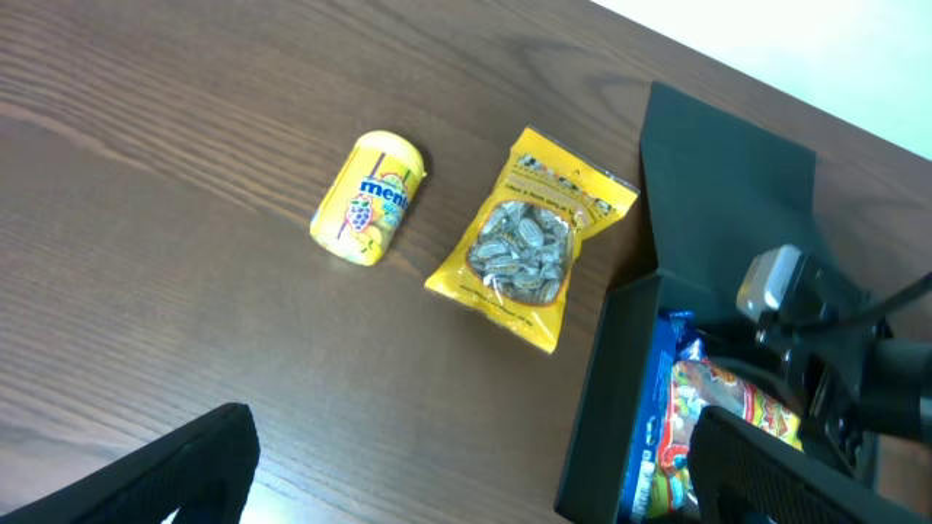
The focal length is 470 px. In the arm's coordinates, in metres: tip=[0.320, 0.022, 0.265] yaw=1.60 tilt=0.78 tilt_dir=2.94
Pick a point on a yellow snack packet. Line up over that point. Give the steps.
Yellow snack packet: pixel (558, 198)
Going straight down, the gripper lands at: (384, 411)
Gap right in the image ≈ 0.128 m
Gap up in the image ≈ 0.167 m
Image right, in the arm's axes = (cos(yaw), sin(yaw)) = (cos(1.60), sin(1.60)) = (-0.029, 1.000)
Image up, in the arm's axes = (-sin(yaw), cos(yaw)) = (-1.000, -0.029)
Move = gap right × image right + gap up × image up = 0.128 × (-0.029, 1.000) + 0.167 × (-1.000, -0.029) = (-0.171, 0.123) m
Goal = tip + move = (0.320, 0.022) + (-0.171, 0.123) = (0.149, 0.145) m
Distance to move = √((-0.171)² + 0.123²) = 0.211 m
Lined up already (within 0.02 m)? 0.211 ≥ 0.02, so no
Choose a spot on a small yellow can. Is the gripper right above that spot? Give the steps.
Small yellow can: pixel (370, 194)
Going straight down, the gripper lands at: (384, 411)
Gap right in the image ≈ -0.022 m
Gap up in the image ≈ 0.147 m
Image right, in the arm's axes = (cos(yaw), sin(yaw)) = (cos(1.60), sin(1.60)) = (-0.029, 1.000)
Image up, in the arm's axes = (-sin(yaw), cos(yaw)) = (-1.000, -0.029)
Move = gap right × image right + gap up × image up = -0.022 × (-0.029, 1.000) + 0.147 × (-1.000, -0.029) = (-0.146, -0.026) m
Goal = tip + move = (0.320, 0.022) + (-0.146, -0.026) = (0.174, -0.004) m
Distance to move = √((-0.146)² + (-0.026)²) = 0.148 m
Lined up (within 0.02 m)? 0.148 ≥ 0.02, so no
